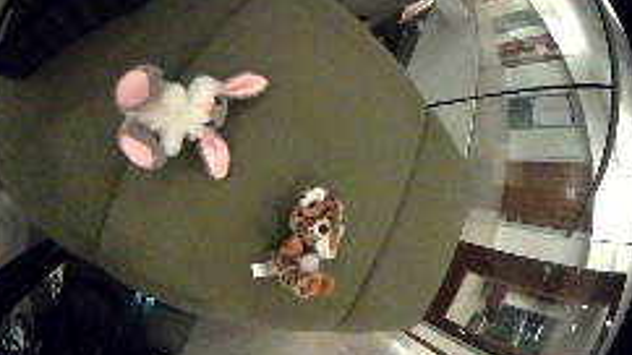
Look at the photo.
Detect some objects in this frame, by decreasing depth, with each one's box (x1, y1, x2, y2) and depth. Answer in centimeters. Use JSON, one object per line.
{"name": "brown tiger plush toy", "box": [253, 188, 345, 298], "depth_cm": 28.1}
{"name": "white bunny plush toy", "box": [115, 65, 269, 180], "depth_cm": 19.9}

